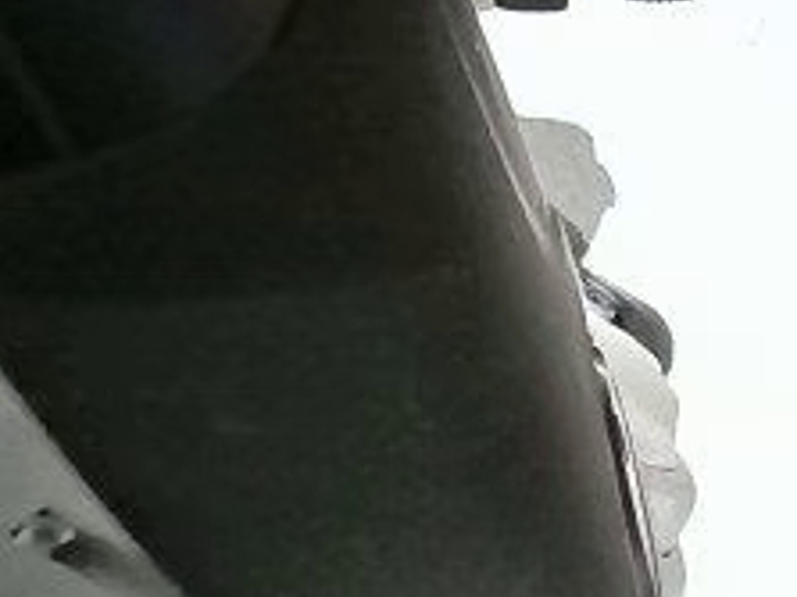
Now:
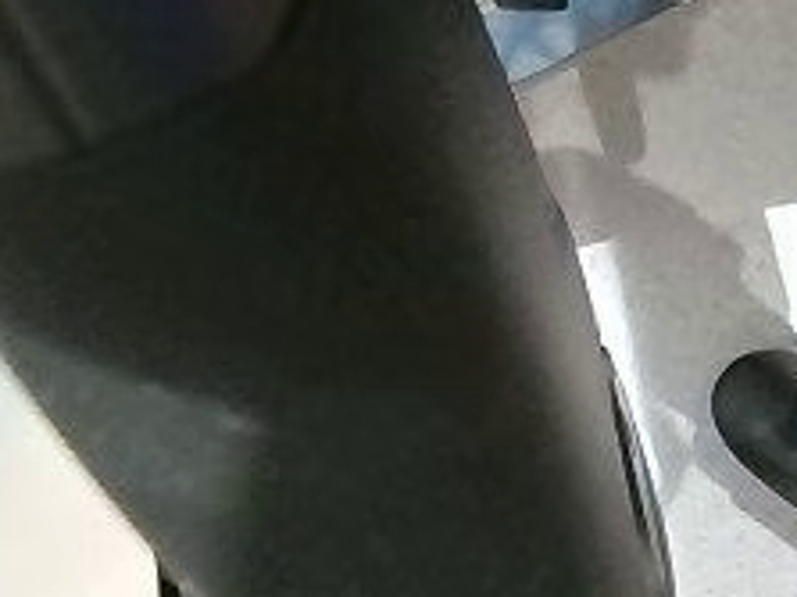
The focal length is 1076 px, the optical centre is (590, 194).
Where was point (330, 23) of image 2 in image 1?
on the gripper
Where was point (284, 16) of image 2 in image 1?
on the gripper
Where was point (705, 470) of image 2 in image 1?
hidden
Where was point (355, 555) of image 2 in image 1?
on the gripper
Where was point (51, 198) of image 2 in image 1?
on the gripper
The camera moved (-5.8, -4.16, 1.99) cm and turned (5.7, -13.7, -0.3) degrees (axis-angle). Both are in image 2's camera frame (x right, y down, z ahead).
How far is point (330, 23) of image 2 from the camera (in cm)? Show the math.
Same point in image 1: it moves with the camera, so can't triangulate
Depth ≈ 5.0 cm
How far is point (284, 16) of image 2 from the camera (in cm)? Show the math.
Same point in image 1: it moves with the camera, so can't triangulate
Depth ≈ 4.8 cm
